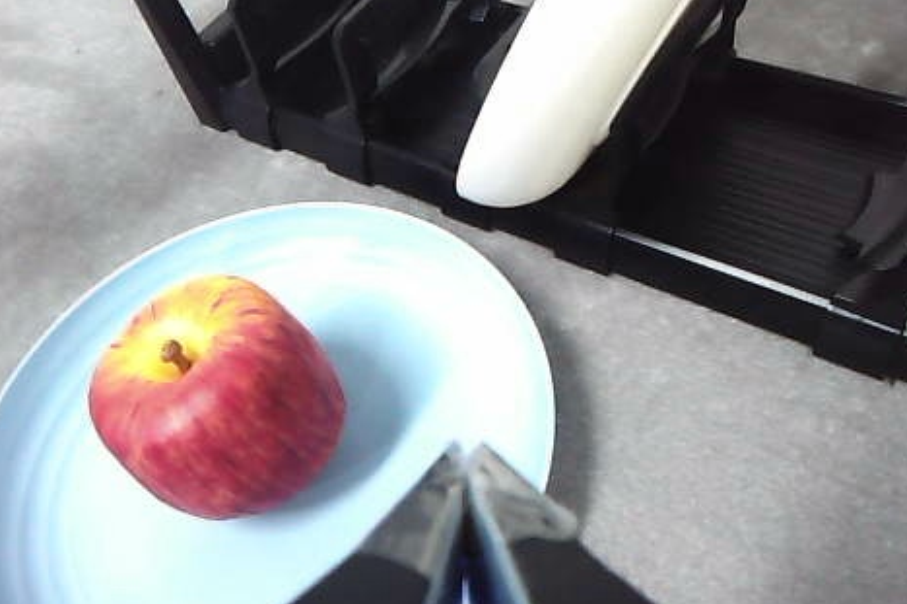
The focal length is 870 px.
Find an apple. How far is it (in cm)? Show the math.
Pixel: (216, 395)
Edge pixels: (134, 316), (304, 486)
Apparent span = sqrt((304 - 134)^2 + (486 - 316)^2) = 240 px
Physical span ≈ 7.4 cm
Depth = focal length * physical span / apparent span = 870 * 7.4 / 240 = 26.8 cm
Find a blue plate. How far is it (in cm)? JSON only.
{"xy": [416, 325], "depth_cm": 32.9}
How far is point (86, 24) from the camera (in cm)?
49.4
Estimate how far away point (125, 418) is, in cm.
24.7
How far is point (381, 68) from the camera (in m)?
0.374
